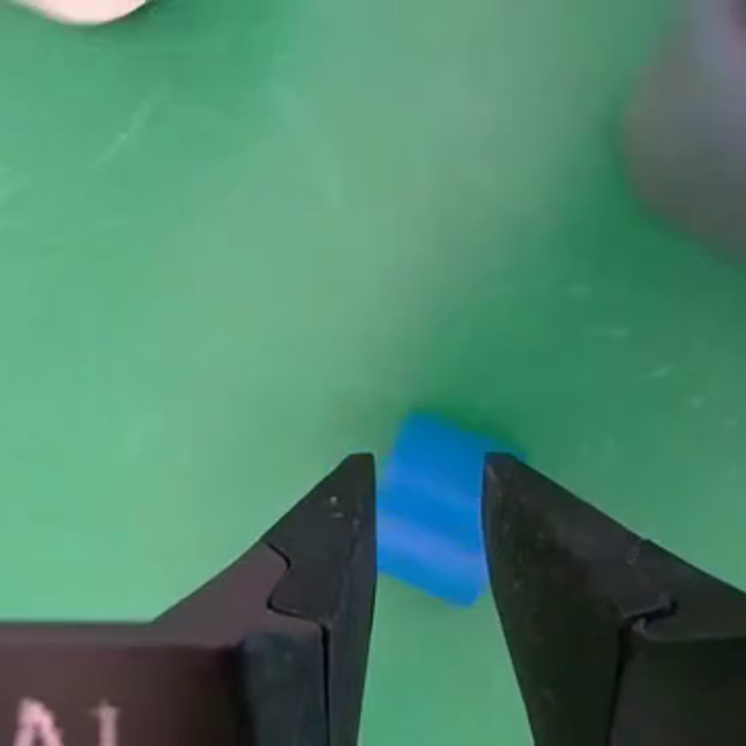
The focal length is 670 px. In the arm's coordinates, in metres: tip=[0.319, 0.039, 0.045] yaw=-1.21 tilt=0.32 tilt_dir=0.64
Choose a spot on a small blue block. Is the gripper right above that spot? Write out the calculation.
Small blue block: at (432, 504)
Where the gripper would land: (428, 465)
Gap right in the picture: about 0.001 m
Gap up in the picture: about -0.007 m
Picture right, in the arm's axes = (cos(yaw), sin(yaw)) = (cos(-1.21), sin(-1.21)) = (0.353, -0.936)
Picture up, in the arm's axes = (-sin(yaw), cos(yaw)) = (0.936, 0.353)
Move = gap right * picture right + gap up * picture up = 0.001 * (0.353, -0.936) + (-0.007) * (0.936, 0.353) = (-0.006, -0.003) m
New position = tip + move = (0.319, 0.039) + (-0.006, -0.003) = (0.313, 0.036) m
Length of the move = sqrt((-0.006)^2 + (-0.003)^2) = 0.007 m
Lined up (within 0.02 m)? 0.007 < 0.02, so yes
